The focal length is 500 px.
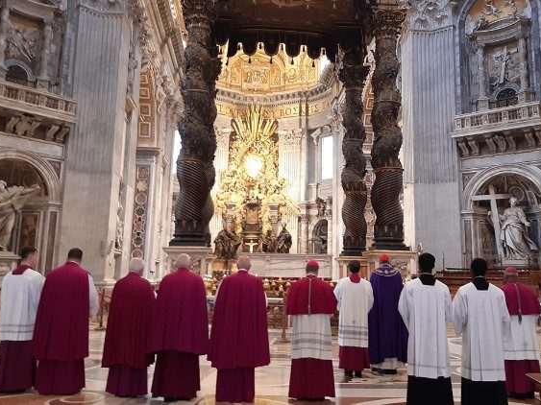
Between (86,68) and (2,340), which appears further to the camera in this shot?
(86,68)

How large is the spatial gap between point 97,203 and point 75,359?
32.0 ft

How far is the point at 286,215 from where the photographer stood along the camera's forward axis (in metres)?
27.7

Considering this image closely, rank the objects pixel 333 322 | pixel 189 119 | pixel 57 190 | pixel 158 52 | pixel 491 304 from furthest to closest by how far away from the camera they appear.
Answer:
pixel 158 52 > pixel 57 190 > pixel 333 322 > pixel 189 119 > pixel 491 304

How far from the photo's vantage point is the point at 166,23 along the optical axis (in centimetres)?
2164

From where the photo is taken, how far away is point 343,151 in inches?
338

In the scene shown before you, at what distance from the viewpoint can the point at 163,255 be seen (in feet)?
71.0

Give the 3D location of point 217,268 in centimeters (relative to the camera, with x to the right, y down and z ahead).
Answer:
(-137, 172, 1326)

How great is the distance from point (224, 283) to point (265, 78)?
28133 mm

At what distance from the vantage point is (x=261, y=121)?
30066 mm

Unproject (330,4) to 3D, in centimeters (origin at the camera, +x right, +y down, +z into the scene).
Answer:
(92, -304, 768)

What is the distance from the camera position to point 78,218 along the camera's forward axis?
43.8 feet

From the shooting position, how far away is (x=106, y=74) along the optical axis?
14.2 m

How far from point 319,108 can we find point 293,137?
224 centimetres

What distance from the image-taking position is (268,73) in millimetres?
31122

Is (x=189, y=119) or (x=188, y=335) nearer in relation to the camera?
(x=188, y=335)

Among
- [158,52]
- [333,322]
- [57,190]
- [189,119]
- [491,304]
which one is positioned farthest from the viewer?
[158,52]

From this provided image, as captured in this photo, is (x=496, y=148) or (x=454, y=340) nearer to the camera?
(x=454, y=340)

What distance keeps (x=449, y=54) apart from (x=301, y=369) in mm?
13254

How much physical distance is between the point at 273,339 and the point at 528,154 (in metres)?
9.35

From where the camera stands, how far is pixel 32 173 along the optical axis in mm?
13336

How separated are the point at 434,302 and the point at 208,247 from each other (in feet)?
11.5

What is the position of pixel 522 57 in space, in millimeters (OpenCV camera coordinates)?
(7130, -4125, 13863)
